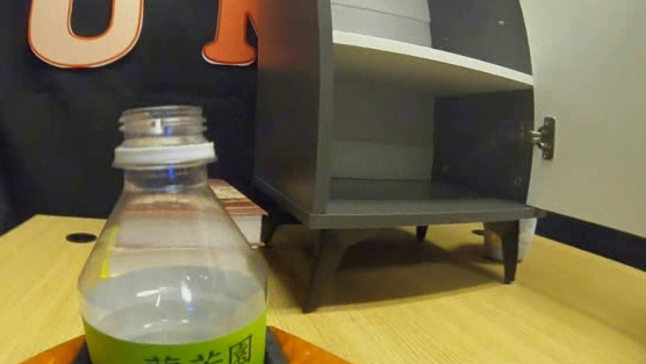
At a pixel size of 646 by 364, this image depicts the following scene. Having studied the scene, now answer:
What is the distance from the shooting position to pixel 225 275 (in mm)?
101

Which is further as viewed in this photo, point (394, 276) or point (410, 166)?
point (410, 166)

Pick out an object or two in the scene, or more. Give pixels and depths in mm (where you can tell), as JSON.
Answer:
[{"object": "clear plastic bottle", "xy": [177, 306]}, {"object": "grey cabinet", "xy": [291, 40], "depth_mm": 445}, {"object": "wooden table", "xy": [482, 328]}]

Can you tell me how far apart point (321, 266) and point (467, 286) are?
278mm

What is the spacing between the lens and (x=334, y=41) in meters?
0.357

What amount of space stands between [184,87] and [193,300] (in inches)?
27.79

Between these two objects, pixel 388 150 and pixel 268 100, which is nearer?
pixel 268 100

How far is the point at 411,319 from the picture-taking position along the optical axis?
0.438 meters

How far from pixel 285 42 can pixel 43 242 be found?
547 mm

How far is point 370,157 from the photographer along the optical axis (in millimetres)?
690

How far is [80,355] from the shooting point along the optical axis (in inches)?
3.93

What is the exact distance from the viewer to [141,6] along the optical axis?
0.631 meters

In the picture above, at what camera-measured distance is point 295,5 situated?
41.5 centimetres

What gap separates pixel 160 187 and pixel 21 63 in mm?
811

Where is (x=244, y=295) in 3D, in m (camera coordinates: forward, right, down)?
(0.102, -0.021, 0.038)

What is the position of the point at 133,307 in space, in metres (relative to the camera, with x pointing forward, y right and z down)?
(0.087, -0.049, 0.041)

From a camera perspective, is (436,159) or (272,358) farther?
(436,159)

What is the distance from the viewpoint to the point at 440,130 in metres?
0.717
